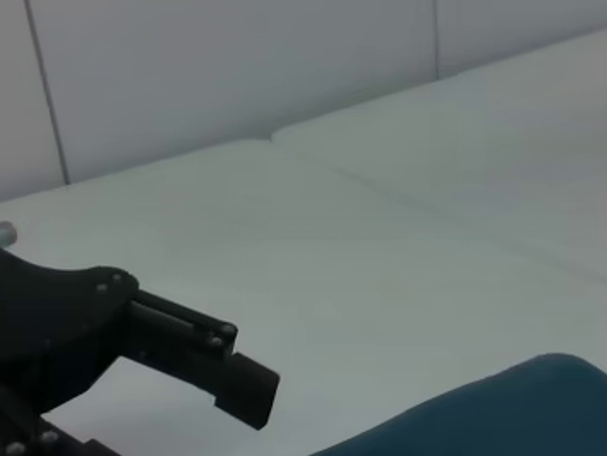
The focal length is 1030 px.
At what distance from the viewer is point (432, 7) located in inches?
39.67

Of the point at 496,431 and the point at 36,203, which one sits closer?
the point at 496,431

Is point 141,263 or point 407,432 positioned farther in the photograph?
point 141,263

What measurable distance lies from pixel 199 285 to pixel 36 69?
0.293 metres

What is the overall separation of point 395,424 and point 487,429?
0.042m

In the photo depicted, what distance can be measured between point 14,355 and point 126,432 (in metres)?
0.203

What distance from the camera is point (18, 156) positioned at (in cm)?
86.4

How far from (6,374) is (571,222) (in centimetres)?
45.0

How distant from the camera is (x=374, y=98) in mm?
1010

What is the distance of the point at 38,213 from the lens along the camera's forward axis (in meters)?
0.817

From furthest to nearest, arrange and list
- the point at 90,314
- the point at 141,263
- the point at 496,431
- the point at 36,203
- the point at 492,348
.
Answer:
the point at 36,203 > the point at 141,263 > the point at 492,348 > the point at 496,431 > the point at 90,314

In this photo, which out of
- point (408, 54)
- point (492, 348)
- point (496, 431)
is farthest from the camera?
point (408, 54)

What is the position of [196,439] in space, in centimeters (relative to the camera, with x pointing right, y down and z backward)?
(-5.1, 10.2, -49.3)

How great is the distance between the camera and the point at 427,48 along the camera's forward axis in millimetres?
1021

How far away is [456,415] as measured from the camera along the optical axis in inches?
18.99

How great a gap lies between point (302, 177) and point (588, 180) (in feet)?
0.708

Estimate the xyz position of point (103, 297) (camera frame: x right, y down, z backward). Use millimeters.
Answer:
(-68, 23, -349)

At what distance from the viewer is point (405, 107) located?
0.957 m

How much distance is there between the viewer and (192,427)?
504 millimetres

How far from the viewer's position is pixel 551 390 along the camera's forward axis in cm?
49.3

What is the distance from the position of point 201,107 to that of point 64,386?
2.024ft

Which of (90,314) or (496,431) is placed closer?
(90,314)

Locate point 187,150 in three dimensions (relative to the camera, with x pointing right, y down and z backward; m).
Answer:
(-0.104, -0.070, -0.933)
